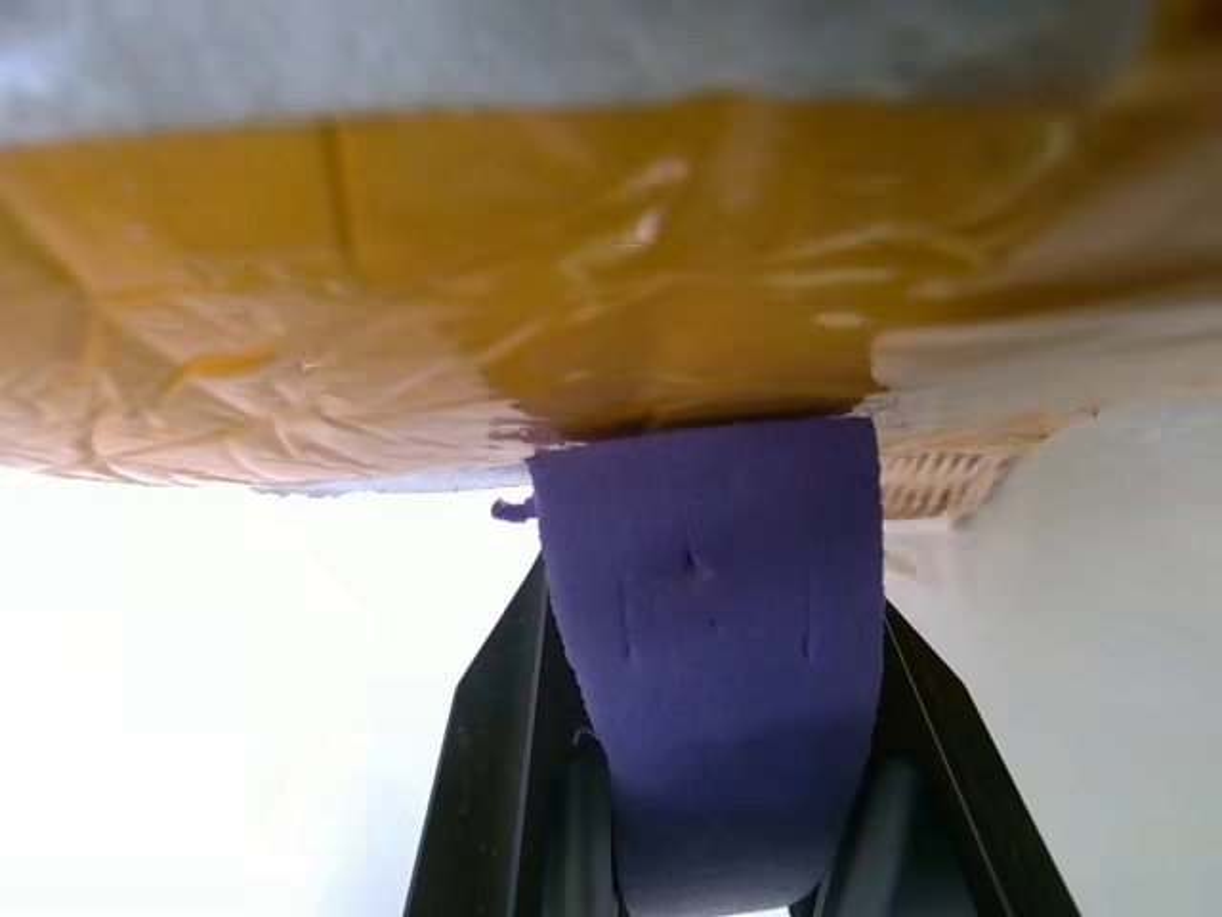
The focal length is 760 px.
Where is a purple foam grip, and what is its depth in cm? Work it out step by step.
Location: (709, 728)
Opposite edges: (581, 690), (883, 645)
Apparent size = sqrt((883 - 581)^2 + (690 - 645)^2) = 305 px
Actual size ≈ 2.5 cm
Depth = focal length * actual size / apparent size = 760 * 2.5 / 305 = 6.2 cm
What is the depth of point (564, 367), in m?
0.06
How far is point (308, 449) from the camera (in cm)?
7.3
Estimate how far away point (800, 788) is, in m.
0.06
